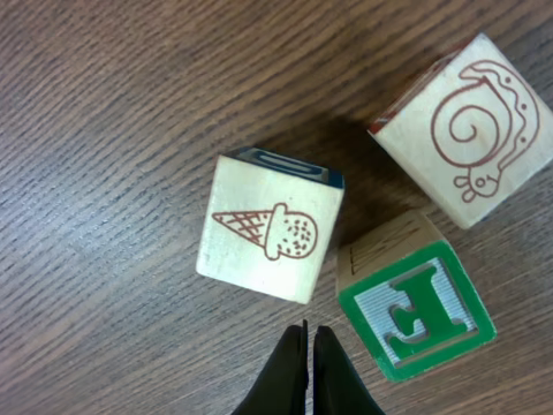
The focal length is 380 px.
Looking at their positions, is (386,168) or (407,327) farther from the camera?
(386,168)

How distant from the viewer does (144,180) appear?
123mm

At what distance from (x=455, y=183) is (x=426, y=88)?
2.1 cm

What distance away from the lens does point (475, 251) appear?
111mm

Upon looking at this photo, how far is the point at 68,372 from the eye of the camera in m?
0.147

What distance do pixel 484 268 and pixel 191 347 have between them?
103 mm

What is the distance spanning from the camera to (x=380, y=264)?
88 millimetres

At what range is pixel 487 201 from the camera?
78 millimetres

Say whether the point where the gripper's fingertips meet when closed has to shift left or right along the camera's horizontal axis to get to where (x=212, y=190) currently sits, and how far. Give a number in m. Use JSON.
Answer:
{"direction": "left", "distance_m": 0.023}

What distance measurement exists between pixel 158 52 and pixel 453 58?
0.082 metres

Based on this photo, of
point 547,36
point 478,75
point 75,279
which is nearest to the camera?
point 478,75

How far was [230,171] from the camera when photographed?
0.086m

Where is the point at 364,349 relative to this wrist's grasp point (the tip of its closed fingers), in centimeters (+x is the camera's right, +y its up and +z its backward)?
(2.2, -1.4, -3.0)

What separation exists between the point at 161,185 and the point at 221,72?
0.131 ft

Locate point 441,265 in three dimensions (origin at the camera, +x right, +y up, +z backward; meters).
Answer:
(0.038, -0.014, -0.084)

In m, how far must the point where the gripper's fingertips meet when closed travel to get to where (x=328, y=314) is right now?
0.031

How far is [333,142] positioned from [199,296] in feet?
0.225

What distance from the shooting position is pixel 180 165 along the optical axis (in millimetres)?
119

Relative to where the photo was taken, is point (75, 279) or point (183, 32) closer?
point (183, 32)

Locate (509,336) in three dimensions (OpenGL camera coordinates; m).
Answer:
(0.076, -0.042, -0.115)

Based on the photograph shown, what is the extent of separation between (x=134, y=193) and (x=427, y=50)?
0.099 meters

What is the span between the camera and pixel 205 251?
0.301 ft

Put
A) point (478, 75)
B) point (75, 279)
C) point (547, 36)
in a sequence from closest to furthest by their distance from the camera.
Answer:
point (478, 75), point (547, 36), point (75, 279)

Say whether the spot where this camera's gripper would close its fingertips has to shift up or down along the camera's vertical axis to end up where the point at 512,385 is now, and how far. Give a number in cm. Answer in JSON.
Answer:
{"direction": "down", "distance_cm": 2.6}

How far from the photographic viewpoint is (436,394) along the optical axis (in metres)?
0.125

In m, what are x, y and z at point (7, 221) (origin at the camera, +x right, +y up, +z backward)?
(-0.091, -0.005, -0.135)

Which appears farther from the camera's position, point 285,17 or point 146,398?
point 146,398
